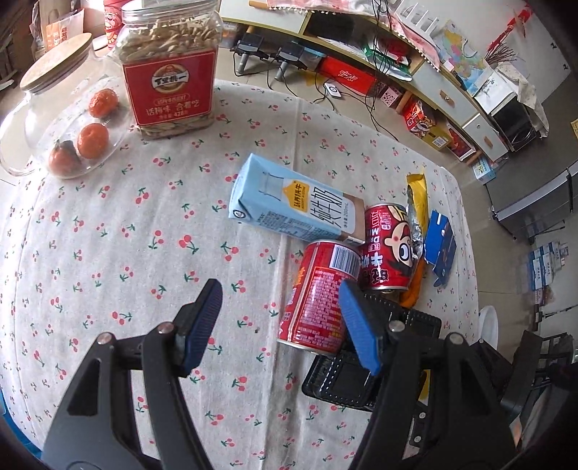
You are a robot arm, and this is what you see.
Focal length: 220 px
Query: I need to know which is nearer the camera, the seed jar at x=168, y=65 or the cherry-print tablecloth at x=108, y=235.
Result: The seed jar
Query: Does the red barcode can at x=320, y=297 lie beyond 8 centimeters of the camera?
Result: Yes
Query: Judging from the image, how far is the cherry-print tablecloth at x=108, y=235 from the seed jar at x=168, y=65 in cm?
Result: 14.9 centimeters
